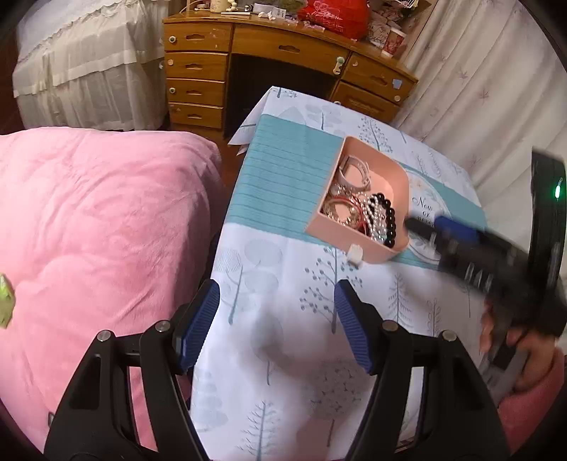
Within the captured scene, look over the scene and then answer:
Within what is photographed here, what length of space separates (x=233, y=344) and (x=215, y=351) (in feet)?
0.07

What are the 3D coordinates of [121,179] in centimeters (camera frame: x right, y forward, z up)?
(-34.7, 38.6, 9.5)

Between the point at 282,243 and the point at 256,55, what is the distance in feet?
2.90

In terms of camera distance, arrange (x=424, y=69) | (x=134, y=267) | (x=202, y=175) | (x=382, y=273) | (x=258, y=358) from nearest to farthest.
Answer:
(x=258, y=358) → (x=382, y=273) → (x=134, y=267) → (x=202, y=175) → (x=424, y=69)

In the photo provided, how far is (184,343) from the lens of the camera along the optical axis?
0.217 ft

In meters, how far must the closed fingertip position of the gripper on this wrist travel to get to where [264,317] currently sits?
0.11

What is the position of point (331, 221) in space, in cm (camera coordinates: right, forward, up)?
(5.9, 23.7, 0.1)

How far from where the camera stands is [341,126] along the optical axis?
0.41m

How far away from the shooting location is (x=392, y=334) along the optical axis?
66 mm

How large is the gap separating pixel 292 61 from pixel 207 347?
1.00 metres

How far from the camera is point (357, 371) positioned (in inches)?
8.09

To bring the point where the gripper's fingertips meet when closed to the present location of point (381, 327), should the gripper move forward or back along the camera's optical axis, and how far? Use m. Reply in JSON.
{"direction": "back", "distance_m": 0.059}

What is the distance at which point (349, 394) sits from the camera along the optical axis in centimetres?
19.1

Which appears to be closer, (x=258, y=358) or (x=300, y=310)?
(x=258, y=358)

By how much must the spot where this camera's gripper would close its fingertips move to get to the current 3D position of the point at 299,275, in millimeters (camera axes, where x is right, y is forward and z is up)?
(25, 119, -26)

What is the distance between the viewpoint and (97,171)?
37.8 cm

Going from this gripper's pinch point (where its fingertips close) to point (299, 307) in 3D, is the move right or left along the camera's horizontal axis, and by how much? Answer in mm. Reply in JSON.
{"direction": "right", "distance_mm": 25}

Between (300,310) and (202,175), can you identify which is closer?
(300,310)

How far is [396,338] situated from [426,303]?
28.6cm

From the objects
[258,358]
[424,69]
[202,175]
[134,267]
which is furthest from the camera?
[424,69]

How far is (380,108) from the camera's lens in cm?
87.9

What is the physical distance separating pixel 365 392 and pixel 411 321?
121 mm

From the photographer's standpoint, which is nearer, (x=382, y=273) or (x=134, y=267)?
(x=382, y=273)

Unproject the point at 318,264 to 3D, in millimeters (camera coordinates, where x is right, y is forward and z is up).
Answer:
(49, 260, -51)

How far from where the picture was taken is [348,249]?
268mm

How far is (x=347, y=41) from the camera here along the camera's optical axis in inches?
26.98

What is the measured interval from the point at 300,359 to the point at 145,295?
293 mm
